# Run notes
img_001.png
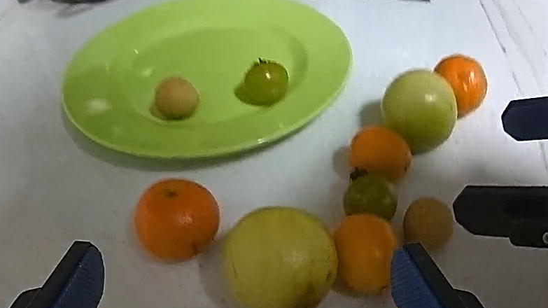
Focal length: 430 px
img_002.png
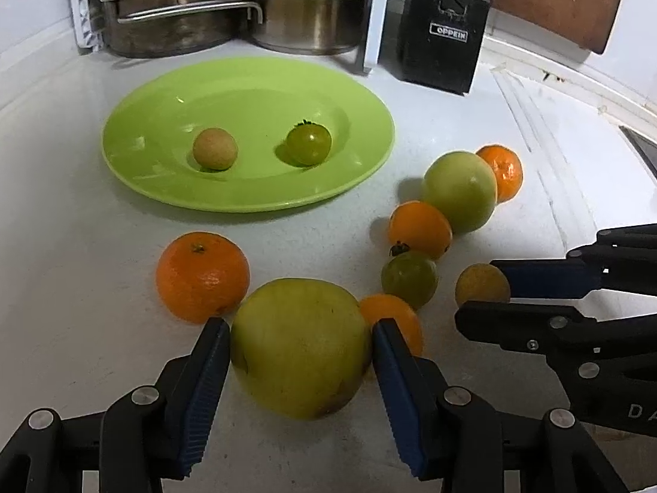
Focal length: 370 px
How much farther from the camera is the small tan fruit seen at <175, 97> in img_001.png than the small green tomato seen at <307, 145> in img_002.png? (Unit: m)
0.046

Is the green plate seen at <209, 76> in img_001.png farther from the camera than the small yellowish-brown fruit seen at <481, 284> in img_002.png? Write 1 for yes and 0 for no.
1

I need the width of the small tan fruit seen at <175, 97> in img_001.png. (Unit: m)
0.030

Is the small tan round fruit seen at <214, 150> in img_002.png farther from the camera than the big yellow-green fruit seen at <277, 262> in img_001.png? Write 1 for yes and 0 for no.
1

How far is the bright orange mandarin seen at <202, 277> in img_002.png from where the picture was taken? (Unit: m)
0.146

